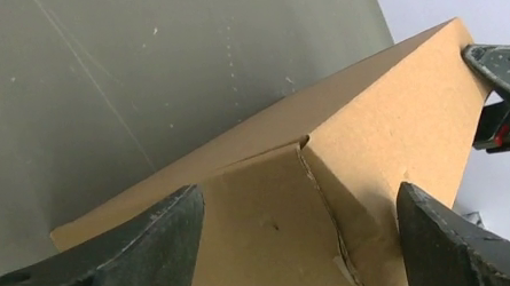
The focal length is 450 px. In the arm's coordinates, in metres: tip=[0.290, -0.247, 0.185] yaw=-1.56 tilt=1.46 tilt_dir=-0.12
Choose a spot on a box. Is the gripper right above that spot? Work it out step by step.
Box: pixel (300, 182)
Where the gripper would land: (297, 195)
Offset right in the image: about -0.004 m
Offset up in the image: about 0.002 m
Image right, in the arm's axes = (cos(yaw), sin(yaw)) = (cos(-1.56), sin(-1.56)) = (0.011, -1.000)
Image up, in the arm's axes = (-sin(yaw), cos(yaw)) = (1.000, 0.011)
Move = offset right * image right + offset up * image up = -0.004 * (0.011, -1.000) + 0.002 * (1.000, 0.011) = (0.002, 0.004) m
Target = tip + move = (0.290, -0.247) + (0.002, 0.004) = (0.292, -0.243) m
Length of the move = sqrt(0.002^2 + 0.004^2) = 0.004 m
Lined up (within 0.02 m)? 0.004 < 0.02, so yes
